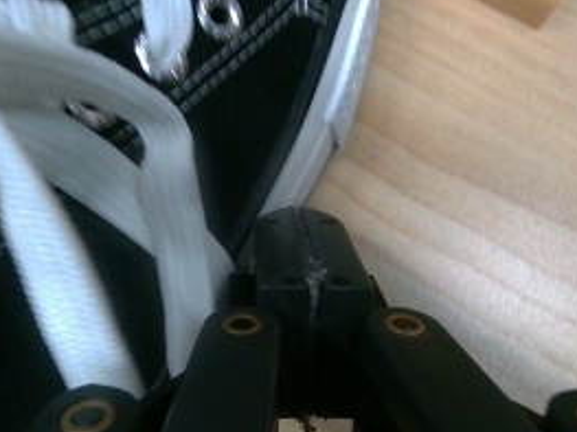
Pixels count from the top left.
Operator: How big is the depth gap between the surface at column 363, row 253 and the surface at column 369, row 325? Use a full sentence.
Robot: How much farther the surface at column 363, row 253 is than the surface at column 369, row 325 from the camera: 2.1 inches.
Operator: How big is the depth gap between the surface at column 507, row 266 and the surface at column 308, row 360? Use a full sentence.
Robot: How much farther the surface at column 507, row 266 is than the surface at column 308, row 360 from the camera: 1.9 inches.
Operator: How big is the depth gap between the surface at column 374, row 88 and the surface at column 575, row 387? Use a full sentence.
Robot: How much farther the surface at column 374, row 88 is than the surface at column 575, row 387 from the camera: 0.9 inches.
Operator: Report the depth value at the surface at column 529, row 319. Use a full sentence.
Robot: Measured from the camera, the surface at column 529, row 319 is 4.9 inches away.
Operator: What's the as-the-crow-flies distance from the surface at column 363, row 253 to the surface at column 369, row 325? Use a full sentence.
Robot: As the crow flies, the surface at column 363, row 253 to the surface at column 369, row 325 is 2.2 inches.
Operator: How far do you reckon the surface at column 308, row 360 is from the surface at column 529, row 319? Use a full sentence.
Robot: The straight-line distance between the surface at column 308, row 360 and the surface at column 529, row 319 is 2.8 inches.
